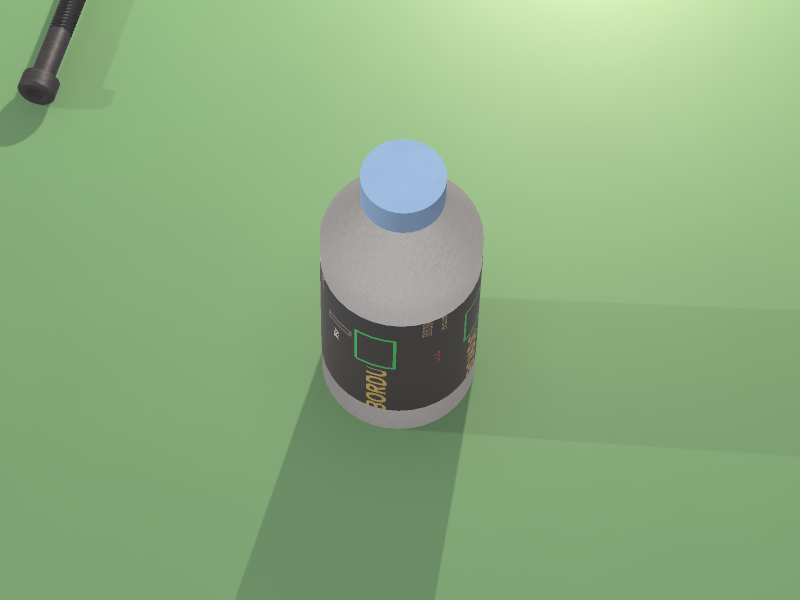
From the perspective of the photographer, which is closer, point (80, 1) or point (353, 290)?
point (353, 290)

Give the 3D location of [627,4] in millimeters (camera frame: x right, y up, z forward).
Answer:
(93, 120, 1253)

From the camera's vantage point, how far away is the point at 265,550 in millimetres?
1130

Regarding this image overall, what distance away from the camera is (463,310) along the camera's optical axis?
1097 mm

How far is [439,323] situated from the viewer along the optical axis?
109.1 cm

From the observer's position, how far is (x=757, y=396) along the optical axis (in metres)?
1.17

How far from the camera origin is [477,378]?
1167 millimetres

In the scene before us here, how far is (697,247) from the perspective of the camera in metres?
1.20

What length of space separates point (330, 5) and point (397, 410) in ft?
0.64

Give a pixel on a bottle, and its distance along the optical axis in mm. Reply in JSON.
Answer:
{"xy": [400, 289], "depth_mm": 1071}

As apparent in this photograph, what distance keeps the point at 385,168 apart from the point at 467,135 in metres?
0.17

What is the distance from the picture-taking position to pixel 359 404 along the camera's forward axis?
1147 millimetres

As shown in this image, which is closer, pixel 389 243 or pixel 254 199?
pixel 389 243

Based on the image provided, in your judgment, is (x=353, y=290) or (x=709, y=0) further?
(x=709, y=0)

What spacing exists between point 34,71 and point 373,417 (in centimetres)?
20.0

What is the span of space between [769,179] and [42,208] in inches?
11.26

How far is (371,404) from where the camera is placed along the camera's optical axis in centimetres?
114.2

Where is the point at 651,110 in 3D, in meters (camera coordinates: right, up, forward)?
(0.100, 0.076, 1.227)
